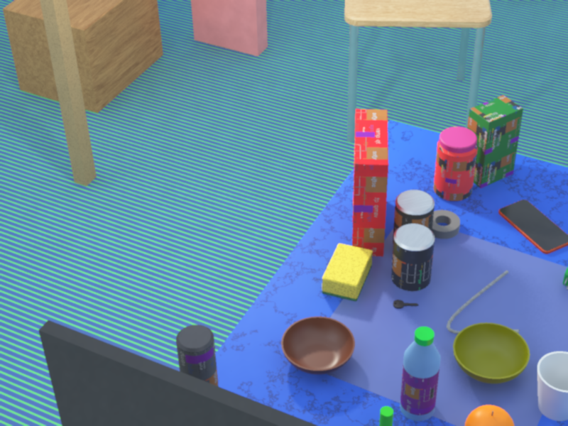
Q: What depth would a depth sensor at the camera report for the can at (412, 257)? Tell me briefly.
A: Around 188 centimeters.
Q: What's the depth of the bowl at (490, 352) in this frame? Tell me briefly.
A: I'd say 182 centimeters.
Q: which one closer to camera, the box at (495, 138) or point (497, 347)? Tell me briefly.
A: point (497, 347)
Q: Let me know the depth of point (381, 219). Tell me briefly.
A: The depth is 196 centimeters.
